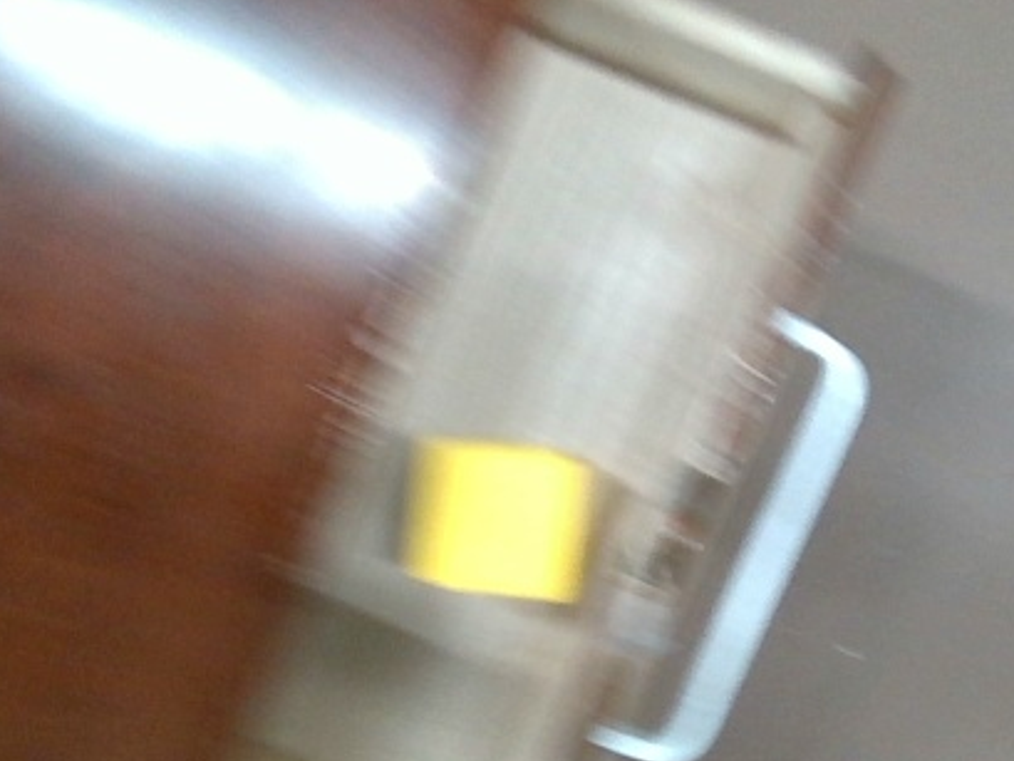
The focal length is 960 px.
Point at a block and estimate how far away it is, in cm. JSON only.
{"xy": [497, 519], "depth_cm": 33.8}
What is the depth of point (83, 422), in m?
0.299
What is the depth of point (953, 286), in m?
0.477
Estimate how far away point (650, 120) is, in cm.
36.6
